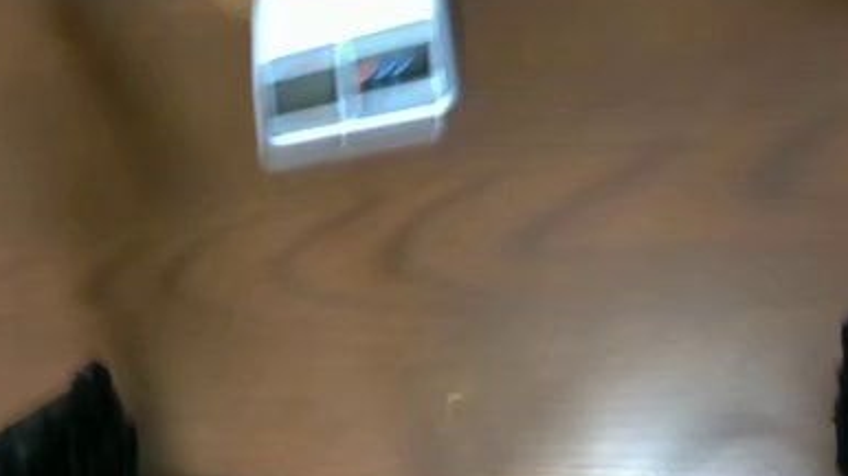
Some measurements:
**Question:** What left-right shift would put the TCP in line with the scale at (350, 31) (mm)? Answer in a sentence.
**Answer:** Measured left/right from the fingertips, the scale at (350, 31) sits 78mm to the left.

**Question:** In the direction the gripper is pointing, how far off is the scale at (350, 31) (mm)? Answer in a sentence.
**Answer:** Looking down the gripper's axis, the fingertips are behind the scale at (350, 31) by 414mm.

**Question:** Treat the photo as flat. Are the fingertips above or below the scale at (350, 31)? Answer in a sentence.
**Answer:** In the photo, the fingertips are below the scale at (350, 31).

